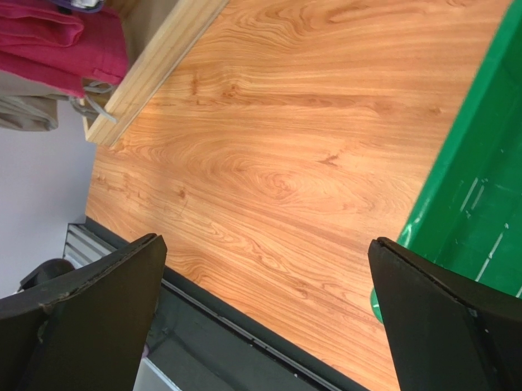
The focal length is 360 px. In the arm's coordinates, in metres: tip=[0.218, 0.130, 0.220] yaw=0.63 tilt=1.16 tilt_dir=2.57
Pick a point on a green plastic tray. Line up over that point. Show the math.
Green plastic tray: at (516, 222)
Where the gripper would land: (428, 245)
Gap right in the picture: about 0.064 m
Gap up in the picture: about 0.016 m
Picture right, in the arm's axes = (cos(yaw), sin(yaw)) = (cos(0.63), sin(0.63)) = (0.808, 0.589)
Picture up, in the arm's axes = (-sin(yaw), cos(yaw)) = (-0.589, 0.808)
Move = gap right * picture right + gap up * picture up = 0.064 * (0.808, 0.589) + 0.016 * (-0.589, 0.808) = (0.042, 0.051) m
Target = tip + move = (0.218, 0.130) + (0.042, 0.051) = (0.260, 0.181) m
Length of the move = sqrt(0.042^2 + 0.051^2) = 0.066 m
Already lined up (within 0.02 m)? 0.066 >= 0.02, so no
